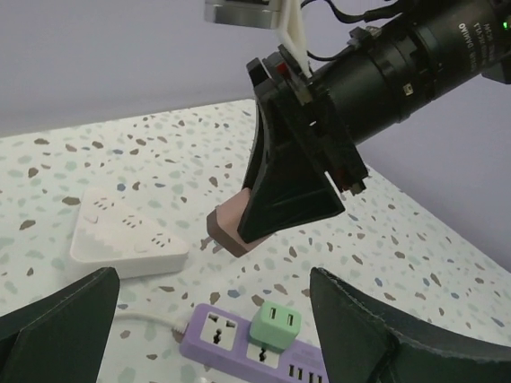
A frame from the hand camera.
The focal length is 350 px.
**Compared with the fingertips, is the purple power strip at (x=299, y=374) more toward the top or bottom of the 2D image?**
The purple power strip at (x=299, y=374) is nearer the bottom of the 2D image than the fingertips.

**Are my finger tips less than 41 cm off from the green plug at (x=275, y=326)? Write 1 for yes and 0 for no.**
1

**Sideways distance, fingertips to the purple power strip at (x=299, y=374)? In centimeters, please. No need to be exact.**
That's 8 cm to the right.

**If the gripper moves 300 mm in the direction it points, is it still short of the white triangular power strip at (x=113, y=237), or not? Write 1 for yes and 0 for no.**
0

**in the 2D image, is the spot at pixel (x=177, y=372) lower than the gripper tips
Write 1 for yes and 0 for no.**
1.

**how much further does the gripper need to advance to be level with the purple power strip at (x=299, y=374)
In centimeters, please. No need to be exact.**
4 cm forward.

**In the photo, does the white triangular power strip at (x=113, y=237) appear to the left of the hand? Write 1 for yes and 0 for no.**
1

